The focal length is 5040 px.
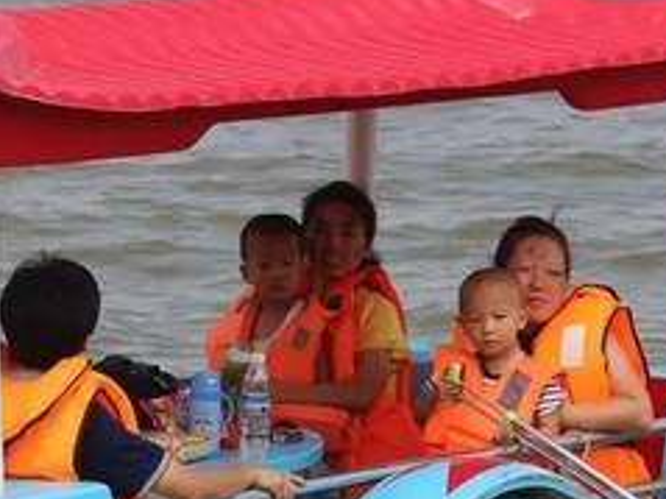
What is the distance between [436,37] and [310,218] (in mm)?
1417

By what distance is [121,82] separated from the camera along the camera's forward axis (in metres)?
10.0

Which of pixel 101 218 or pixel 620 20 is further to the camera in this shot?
pixel 101 218

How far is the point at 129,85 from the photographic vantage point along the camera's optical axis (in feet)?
32.8

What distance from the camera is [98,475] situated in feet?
33.8

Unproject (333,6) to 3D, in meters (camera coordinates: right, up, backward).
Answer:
(0.00, 0.55, -11.42)

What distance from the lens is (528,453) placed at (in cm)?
1155

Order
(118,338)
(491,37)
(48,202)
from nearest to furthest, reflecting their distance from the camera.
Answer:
(491,37) → (118,338) → (48,202)

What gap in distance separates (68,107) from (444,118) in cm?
1422

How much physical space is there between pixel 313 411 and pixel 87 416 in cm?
231

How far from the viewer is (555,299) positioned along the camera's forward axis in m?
11.9

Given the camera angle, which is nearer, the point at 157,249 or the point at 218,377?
the point at 218,377

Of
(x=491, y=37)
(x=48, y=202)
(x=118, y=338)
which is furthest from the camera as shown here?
(x=48, y=202)

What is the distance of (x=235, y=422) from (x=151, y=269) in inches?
295

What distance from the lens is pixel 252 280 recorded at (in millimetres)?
12676

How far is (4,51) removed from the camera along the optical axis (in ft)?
31.8

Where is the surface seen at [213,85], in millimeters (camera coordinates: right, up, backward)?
(-242, 332, -10190)

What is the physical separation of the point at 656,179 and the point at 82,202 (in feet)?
8.33

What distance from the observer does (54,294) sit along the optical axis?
1024 centimetres

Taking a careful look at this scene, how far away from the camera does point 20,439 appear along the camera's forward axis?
1019 cm

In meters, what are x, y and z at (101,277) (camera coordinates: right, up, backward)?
(-0.89, -0.11, -19.38)

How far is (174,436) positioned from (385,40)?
1053 mm

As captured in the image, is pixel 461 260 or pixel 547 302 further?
pixel 461 260
